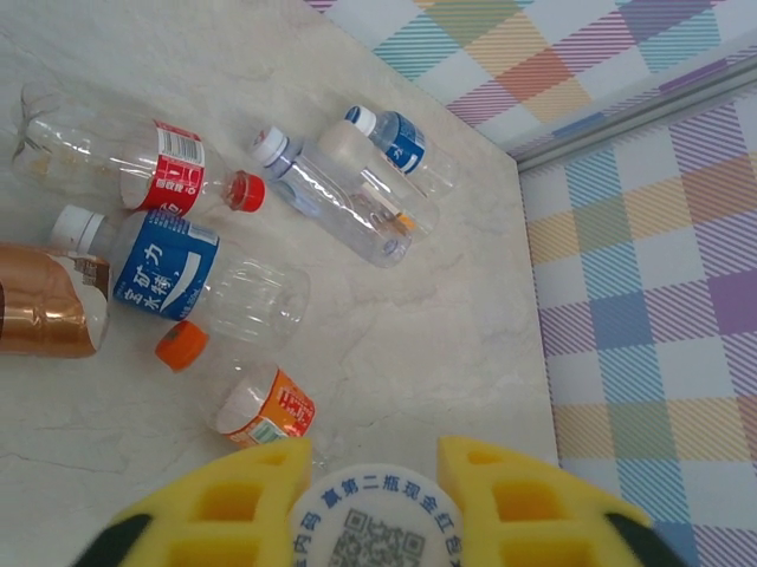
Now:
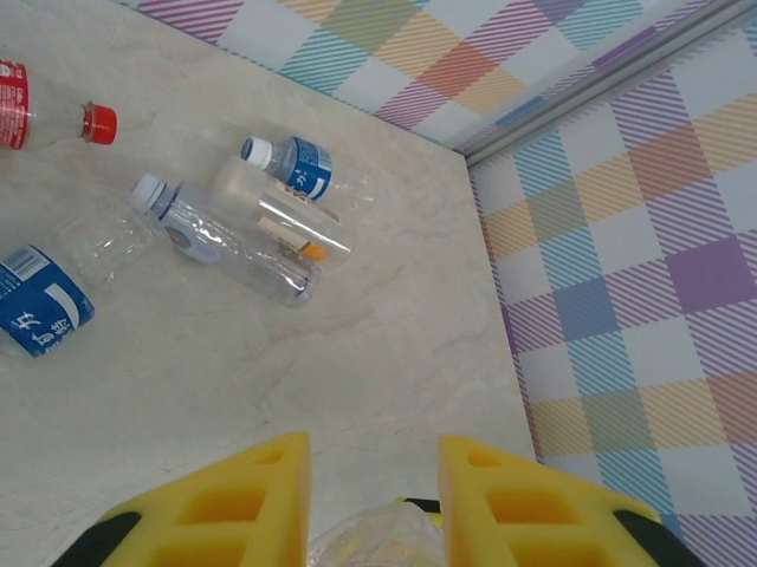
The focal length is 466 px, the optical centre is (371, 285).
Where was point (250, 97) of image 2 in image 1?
[349, 69]
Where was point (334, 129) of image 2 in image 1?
[414, 114]
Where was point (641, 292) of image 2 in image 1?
[679, 309]
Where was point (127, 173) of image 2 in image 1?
[248, 120]
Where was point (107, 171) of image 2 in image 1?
[232, 115]
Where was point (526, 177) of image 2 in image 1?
[575, 189]
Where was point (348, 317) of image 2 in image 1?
[416, 293]
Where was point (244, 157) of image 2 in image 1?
[352, 123]
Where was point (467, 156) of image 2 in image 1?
[519, 162]
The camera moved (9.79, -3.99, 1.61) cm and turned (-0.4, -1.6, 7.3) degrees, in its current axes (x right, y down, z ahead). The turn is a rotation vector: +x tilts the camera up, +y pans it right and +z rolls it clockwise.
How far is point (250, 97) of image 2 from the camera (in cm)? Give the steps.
In image 1: (349, 69)
Lens distortion: small
With the camera's turn undone = (349, 69) rotated by (0.4, 1.6, -7.3) degrees = (334, 69)
Disparity in x = 334 - 250 = 84 px
Pixels from centre = 334 - 371 = -37 px
Depth = (focal length * move right - pixels from centre * move ahead) / disparity = (466 * 9.79 - (-37) * 1.61) / 84 = (4562.14 - (-59.57)) / 84 = 4621.71 / 84 = 55.0 cm
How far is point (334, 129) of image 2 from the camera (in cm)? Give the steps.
In image 1: (414, 114)
Lens distortion: small
With the camera's turn undone = (414, 114) rotated by (0.4, 1.6, -7.3) degrees = (405, 105)
Disparity in x = 405 - 334 = 71 px
Pixels from centre = 405 - 371 = 34 px
Depth = (focal length * move right - pixels from centre * move ahead) / disparity = (466 * 9.79 - 34 * 1.61) / 71 = (4562.14 - 54.74) / 71 = 4507.4 / 71 = 63.5 cm
